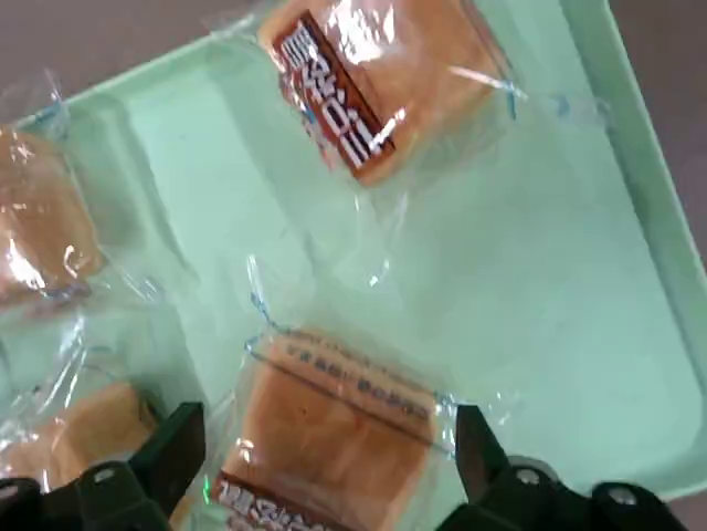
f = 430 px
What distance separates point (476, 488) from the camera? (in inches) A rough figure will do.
Maybe 4 in.
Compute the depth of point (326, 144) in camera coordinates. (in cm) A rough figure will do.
It's about 16 cm away.
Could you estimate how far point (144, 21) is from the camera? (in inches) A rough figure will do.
8 in or so.
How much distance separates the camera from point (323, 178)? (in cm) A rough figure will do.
Approximately 20 cm.
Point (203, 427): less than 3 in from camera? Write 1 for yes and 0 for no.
0
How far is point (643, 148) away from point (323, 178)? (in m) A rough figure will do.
About 0.14 m apart.
